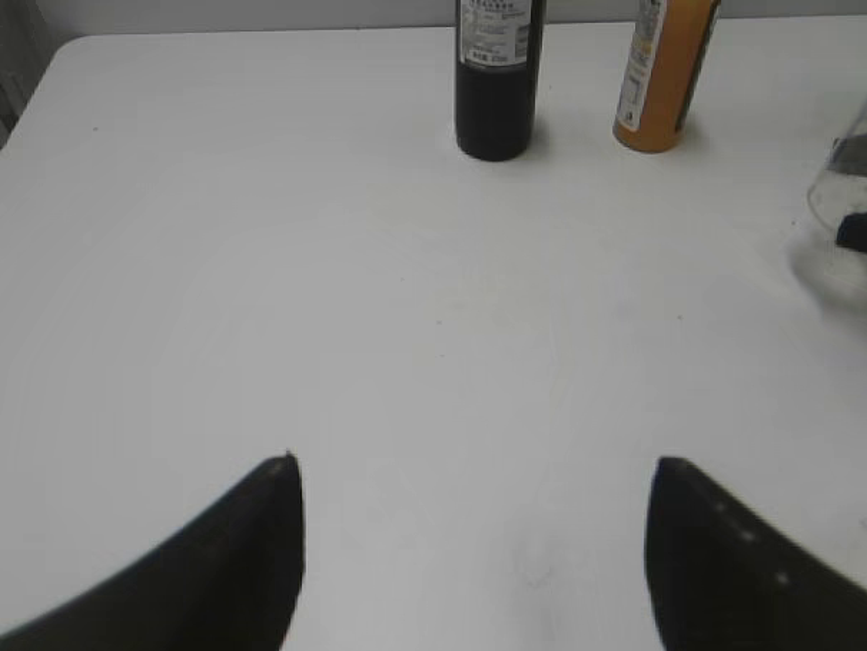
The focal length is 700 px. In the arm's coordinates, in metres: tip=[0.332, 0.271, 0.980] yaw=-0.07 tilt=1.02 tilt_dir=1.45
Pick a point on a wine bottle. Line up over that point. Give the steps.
Wine bottle: at (498, 72)
Where the gripper would land: below the image
Gap right in the image ≈ 0.031 m
Gap up in the image ≈ 0.370 m
Image right, in the arm's axes = (cos(yaw), sin(yaw)) = (cos(-0.07), sin(-0.07)) = (0.998, -0.070)
Image up, in the arm's axes = (-sin(yaw), cos(yaw)) = (0.070, 0.998)
Move = gap right × image right + gap up × image up = 0.031 × (0.998, -0.070) + 0.370 × (0.070, 0.998) = (0.057, 0.367) m
Target = tip + move = (0.332, 0.271) + (0.057, 0.367) = (0.389, 0.638) m
Distance to move = √(0.057² + 0.367²) = 0.371 m
Lined up to begin with (within 0.02 m)? 0.371 ≥ 0.02, so no
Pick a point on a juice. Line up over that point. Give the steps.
Juice: at (665, 72)
Where the gripper would land: below the image
Gap right in the image ≈ 0.145 m
Gap up in the image ≈ 0.381 m
Image right, in the arm's axes = (cos(yaw), sin(yaw)) = (cos(-0.07), sin(-0.07)) = (0.998, -0.070)
Image up, in the arm's axes = (-sin(yaw), cos(yaw)) = (0.070, 0.998)
Move = gap right × image right + gap up × image up = 0.145 × (0.998, -0.070) + 0.381 × (0.070, 0.998) = (0.171, 0.370) m
Target = tip + move = (0.332, 0.271) + (0.171, 0.370) = (0.503, 0.641) m
Distance to move = √(0.171² + 0.370²) = 0.408 m
Lined up to begin with (within 0.02 m)? 0.408 ≥ 0.02, so no
